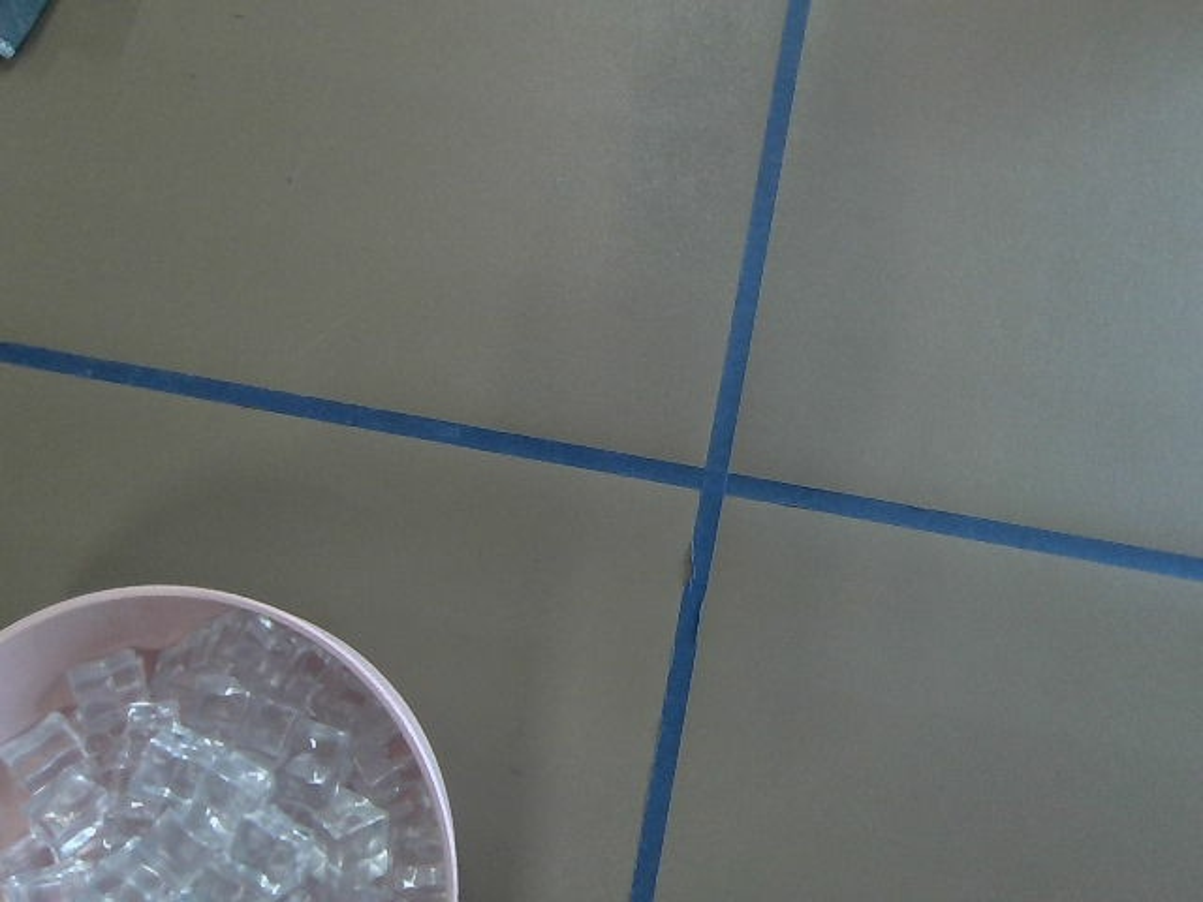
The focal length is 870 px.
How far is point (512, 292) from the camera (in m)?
0.40
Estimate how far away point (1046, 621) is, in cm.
38.1
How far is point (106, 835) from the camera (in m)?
0.32
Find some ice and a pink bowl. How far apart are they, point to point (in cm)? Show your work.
Ice: at (34, 756), depth ≈ 32.9 cm
Pink bowl: at (78, 630), depth ≈ 31.0 cm
Difference in the image plane ≈ 5.9 cm
Depth difference = 32.9 - 31.0 = 1.9 cm
Total distance = sqrt(difference in the image plane^2 + depth difference^2) = sqrt(5.9^2 + 1.9^2) = 6.2 cm
